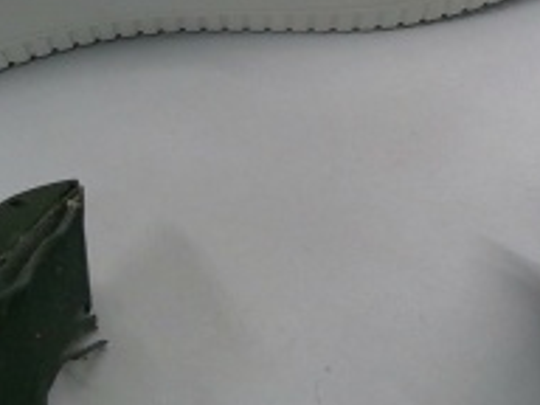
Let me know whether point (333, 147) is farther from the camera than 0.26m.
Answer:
Nope
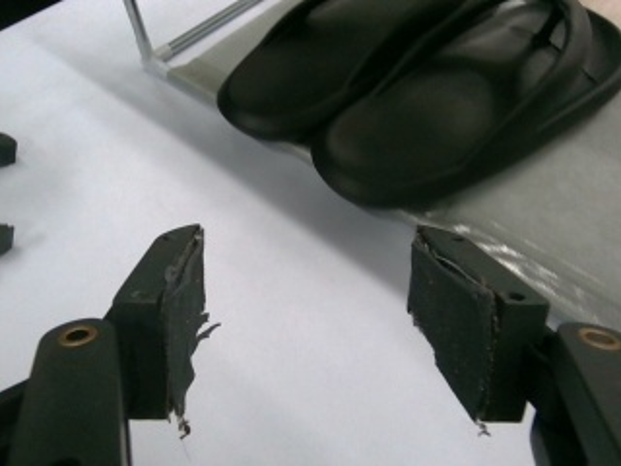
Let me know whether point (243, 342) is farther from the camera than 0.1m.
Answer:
Yep
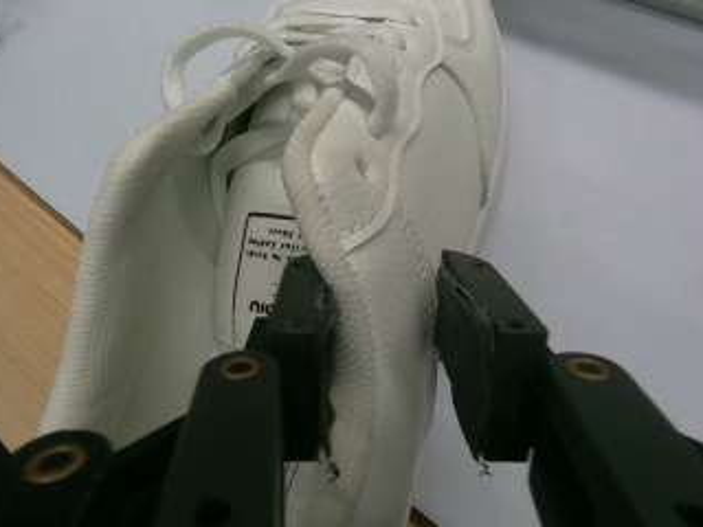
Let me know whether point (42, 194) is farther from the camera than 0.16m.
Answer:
Yep
